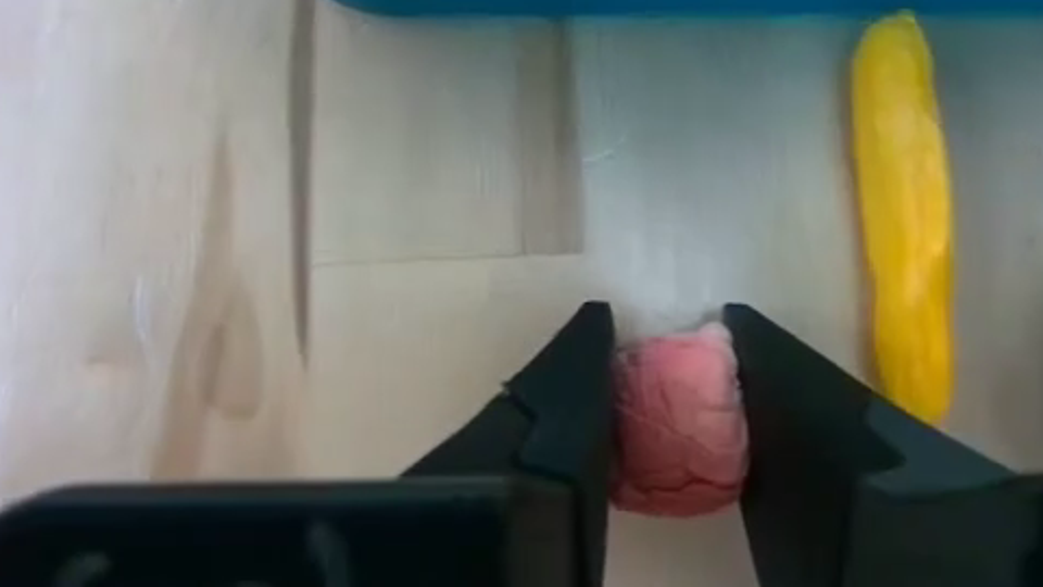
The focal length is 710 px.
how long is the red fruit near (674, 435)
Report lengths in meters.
Approx. 0.02 m
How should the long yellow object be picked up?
Gently, gripping across its narrow middle
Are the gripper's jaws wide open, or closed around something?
Closed around something
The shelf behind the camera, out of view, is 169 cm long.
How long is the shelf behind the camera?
169 cm
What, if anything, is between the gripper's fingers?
The gripper is holding a small pinkish-red object with a creased surface.
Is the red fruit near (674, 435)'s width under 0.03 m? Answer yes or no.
Yes
